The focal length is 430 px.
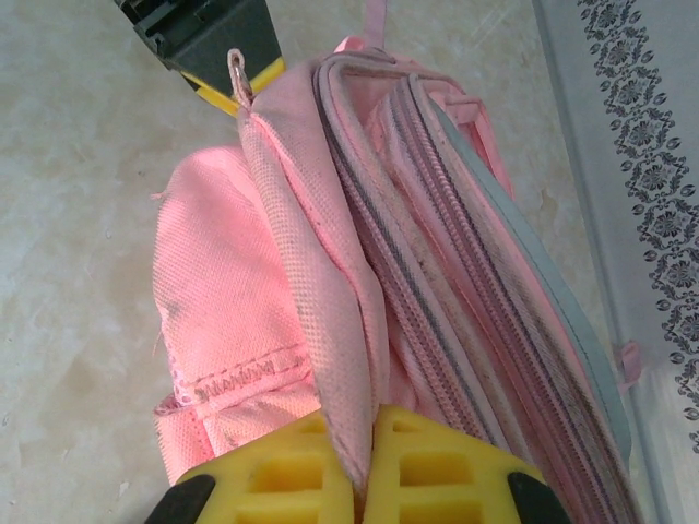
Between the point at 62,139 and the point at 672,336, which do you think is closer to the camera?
the point at 62,139

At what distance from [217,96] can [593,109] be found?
1.723 ft

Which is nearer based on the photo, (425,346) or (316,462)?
(316,462)

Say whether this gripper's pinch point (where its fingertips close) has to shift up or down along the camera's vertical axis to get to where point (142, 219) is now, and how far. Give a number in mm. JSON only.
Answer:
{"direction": "up", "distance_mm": 72}

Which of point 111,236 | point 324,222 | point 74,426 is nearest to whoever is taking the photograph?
point 324,222

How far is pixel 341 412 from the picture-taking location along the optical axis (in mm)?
72

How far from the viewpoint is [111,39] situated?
366mm

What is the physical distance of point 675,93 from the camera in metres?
0.49

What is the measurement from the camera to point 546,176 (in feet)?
1.77

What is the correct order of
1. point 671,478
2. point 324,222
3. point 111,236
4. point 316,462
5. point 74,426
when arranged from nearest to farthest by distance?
point 316,462 → point 324,222 → point 74,426 → point 111,236 → point 671,478

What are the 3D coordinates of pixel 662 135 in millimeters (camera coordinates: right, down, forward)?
(369, -154, 501)

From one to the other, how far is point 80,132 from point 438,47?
0.41m

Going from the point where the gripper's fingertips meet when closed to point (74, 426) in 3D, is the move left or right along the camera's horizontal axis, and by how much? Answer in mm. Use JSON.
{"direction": "left", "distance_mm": 183}

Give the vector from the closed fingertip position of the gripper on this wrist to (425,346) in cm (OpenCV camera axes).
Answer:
(1.8, -1.6, 1.2)

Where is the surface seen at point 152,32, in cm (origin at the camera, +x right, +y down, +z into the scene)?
(-10.0, -11.9, 21.5)

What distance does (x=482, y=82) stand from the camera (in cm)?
54.1

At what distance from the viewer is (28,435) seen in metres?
0.27

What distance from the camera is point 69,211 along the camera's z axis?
1.040ft

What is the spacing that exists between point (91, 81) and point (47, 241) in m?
0.14

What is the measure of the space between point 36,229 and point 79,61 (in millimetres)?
150

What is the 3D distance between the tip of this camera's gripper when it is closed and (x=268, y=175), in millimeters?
61

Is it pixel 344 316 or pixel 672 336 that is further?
pixel 672 336

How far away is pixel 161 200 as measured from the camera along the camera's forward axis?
34.4 centimetres

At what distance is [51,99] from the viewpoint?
1.095ft

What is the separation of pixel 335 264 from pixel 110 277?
0.932 ft

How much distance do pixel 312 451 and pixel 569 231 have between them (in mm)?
538

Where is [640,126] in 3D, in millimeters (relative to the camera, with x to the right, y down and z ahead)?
(358, -173, 524)
